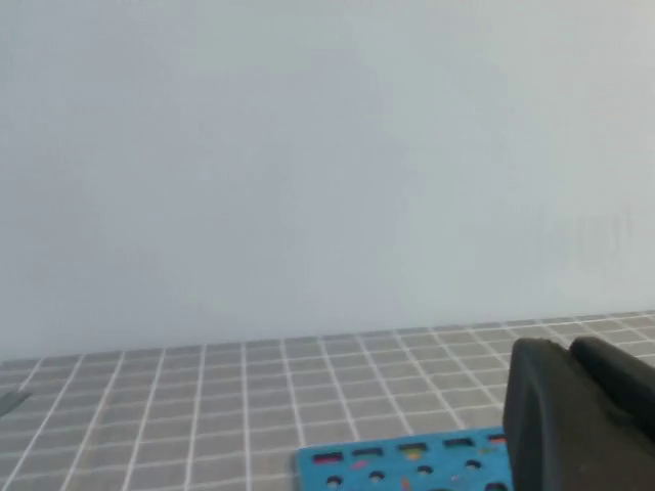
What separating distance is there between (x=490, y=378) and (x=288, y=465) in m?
0.254

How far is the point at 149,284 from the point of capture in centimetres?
78.2

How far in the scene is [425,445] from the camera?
53.9 cm

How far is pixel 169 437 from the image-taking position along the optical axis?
0.591m

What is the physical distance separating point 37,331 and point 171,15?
419mm

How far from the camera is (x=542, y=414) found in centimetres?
9.0

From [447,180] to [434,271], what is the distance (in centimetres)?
12.1

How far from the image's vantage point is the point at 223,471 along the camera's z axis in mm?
529

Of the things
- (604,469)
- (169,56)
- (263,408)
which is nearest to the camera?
(604,469)

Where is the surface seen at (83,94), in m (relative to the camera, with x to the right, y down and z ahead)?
(-0.279, -0.178, 0.713)

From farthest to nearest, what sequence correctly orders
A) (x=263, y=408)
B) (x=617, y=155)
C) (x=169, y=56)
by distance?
(x=617, y=155)
(x=169, y=56)
(x=263, y=408)

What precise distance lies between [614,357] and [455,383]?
582mm

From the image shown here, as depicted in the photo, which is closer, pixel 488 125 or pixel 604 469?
pixel 604 469

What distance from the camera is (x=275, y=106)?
73.8 centimetres

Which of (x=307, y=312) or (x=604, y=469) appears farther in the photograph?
(x=307, y=312)

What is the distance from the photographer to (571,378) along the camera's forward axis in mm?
94

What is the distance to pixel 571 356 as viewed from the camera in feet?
0.342

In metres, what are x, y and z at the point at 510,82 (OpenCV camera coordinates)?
(0.219, -0.205, 0.759)

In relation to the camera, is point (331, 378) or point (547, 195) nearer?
point (331, 378)

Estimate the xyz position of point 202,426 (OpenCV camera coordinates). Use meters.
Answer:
(-0.123, 0.170, 0.608)

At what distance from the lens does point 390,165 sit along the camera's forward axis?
771 millimetres

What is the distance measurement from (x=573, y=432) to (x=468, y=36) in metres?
0.729

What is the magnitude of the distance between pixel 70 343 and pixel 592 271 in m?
0.686
